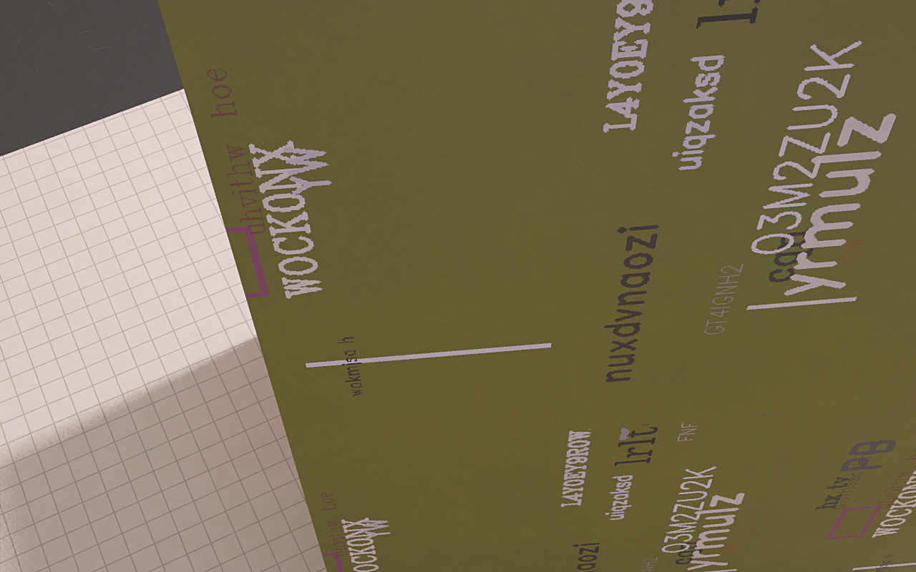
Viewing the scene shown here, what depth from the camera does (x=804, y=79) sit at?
0.633 feet

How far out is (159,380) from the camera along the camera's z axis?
45.3cm

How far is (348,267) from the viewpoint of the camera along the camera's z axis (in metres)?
0.224

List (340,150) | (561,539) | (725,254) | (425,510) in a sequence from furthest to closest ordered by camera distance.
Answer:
(561,539) > (425,510) > (725,254) > (340,150)

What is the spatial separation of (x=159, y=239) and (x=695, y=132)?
0.324 metres

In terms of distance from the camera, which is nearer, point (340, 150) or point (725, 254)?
point (340, 150)

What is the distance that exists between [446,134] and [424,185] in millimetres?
13

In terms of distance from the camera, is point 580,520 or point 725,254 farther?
point 580,520

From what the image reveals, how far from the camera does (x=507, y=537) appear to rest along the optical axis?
333mm

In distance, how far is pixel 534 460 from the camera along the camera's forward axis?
29.6 centimetres

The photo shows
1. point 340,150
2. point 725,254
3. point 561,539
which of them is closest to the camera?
point 340,150

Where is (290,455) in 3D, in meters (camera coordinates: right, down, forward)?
(-0.058, 0.058, 0.435)

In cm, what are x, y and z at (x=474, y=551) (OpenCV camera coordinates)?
(0.4, 7.1, 34.0)

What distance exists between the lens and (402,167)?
202mm

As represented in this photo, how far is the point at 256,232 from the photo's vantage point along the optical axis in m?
0.213

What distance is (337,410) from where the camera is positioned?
26.8 centimetres

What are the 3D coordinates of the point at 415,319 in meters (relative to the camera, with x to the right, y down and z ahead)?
(-0.008, 0.006, 0.240)

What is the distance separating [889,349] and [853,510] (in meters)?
0.087

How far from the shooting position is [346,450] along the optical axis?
0.283m

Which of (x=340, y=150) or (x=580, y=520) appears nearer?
(x=340, y=150)

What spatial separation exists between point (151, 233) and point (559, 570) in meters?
0.222

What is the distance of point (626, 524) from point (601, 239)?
0.432 feet

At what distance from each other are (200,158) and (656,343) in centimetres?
29.8
